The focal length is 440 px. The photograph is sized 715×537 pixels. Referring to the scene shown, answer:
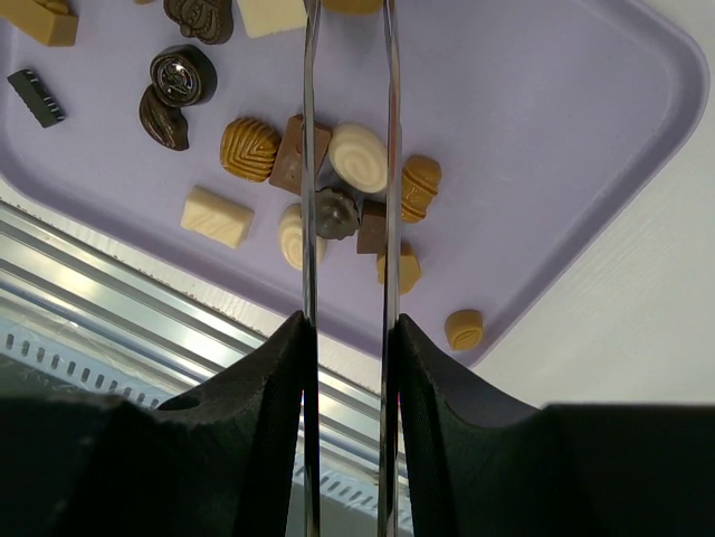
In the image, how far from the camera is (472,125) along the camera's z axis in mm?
213

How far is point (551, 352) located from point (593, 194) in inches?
4.35

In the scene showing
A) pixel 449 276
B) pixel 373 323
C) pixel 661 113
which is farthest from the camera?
pixel 373 323

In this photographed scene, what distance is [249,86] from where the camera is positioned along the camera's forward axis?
0.692 ft

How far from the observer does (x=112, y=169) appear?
0.239 metres

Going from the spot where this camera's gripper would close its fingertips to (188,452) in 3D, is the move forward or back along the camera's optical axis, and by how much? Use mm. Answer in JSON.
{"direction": "back", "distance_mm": 105}

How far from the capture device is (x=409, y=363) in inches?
4.04

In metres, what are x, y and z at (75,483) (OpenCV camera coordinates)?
(-0.020, 0.015, 0.030)

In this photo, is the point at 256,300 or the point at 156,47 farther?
the point at 256,300

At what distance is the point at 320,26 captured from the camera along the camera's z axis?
0.196 meters

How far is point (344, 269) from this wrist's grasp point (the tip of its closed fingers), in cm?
11.3

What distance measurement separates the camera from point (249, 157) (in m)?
0.211

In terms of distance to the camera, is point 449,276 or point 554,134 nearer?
point 554,134

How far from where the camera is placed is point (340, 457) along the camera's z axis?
35.5 cm

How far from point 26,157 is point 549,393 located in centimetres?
35.5

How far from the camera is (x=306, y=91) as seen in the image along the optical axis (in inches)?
8.13

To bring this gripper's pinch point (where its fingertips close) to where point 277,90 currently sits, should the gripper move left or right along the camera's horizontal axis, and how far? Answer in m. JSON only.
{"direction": "left", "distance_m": 0.037}

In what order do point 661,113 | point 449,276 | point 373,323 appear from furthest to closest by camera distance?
point 373,323, point 449,276, point 661,113

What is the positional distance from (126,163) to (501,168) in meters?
0.200

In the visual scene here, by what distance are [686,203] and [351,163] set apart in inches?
6.92

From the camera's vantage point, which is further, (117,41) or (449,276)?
(449,276)

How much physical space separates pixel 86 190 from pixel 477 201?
0.719ft

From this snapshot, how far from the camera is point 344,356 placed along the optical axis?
11.87 inches

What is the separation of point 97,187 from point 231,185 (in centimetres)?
7.9

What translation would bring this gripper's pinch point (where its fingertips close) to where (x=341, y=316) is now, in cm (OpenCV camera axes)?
(-0.9, 1.3, 13.0)

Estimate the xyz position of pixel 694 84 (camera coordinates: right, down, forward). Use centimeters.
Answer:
(14.9, -8.1, 19.2)

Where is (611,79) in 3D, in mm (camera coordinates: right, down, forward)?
(115, -86, 197)
